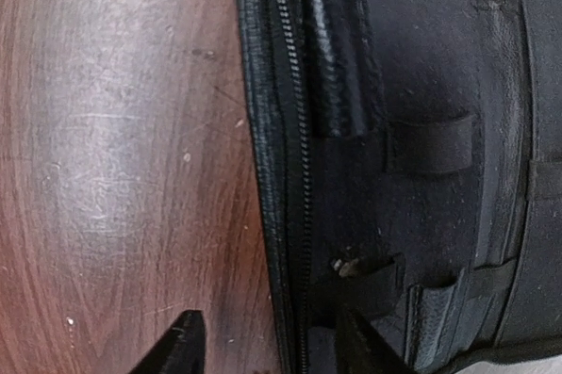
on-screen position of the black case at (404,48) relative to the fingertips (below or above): above
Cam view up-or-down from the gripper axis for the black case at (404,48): up
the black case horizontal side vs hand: right
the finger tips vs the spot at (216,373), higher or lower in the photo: higher
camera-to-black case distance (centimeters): 9
